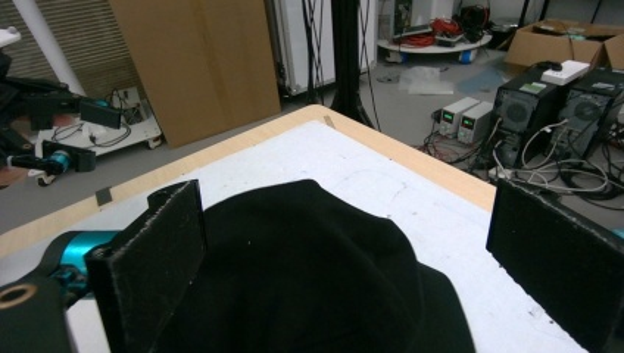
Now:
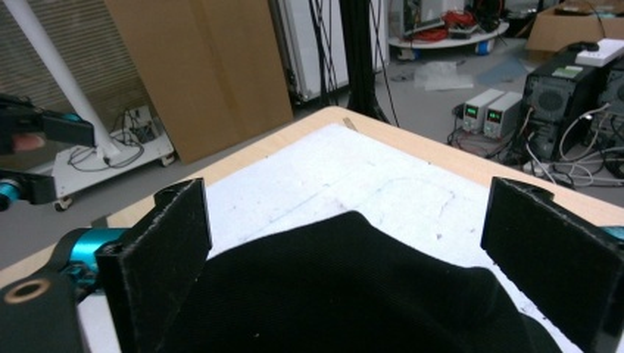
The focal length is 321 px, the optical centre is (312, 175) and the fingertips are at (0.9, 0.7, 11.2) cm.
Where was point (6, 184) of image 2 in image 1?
[60, 154]
